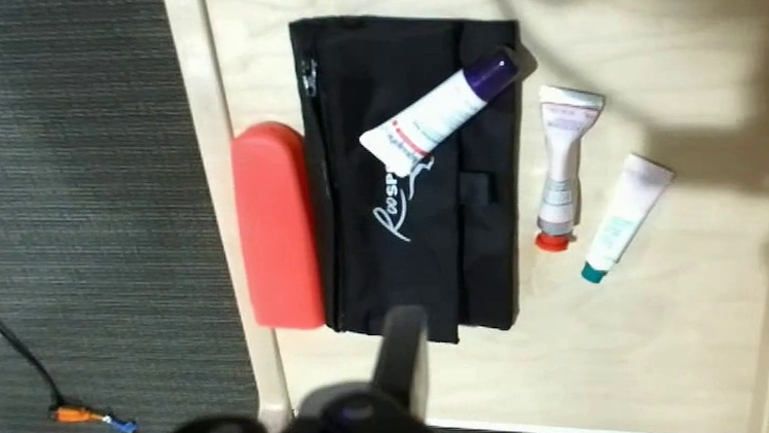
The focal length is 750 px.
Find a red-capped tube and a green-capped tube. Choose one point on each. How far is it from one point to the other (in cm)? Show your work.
Red-capped tube: pixel (564, 165), depth ~ 35.6 cm
Green-capped tube: pixel (628, 214), depth ~ 37.2 cm
Gap in the image plane ~ 4.0 cm
Depth gap = 37.2 - 35.6 = 1.6 cm
Straight-line distance = sqrt(gap in the image plane**2 + depth gap**2) = sqrt(4.0**2 + 1.6**2) = 4.3 cm
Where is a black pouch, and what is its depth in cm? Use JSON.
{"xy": [407, 273], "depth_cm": 39.2}
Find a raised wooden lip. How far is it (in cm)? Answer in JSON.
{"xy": [217, 97], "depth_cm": 37.5}
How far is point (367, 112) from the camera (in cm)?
35.1
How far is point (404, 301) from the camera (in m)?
0.399
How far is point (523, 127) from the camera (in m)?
0.363
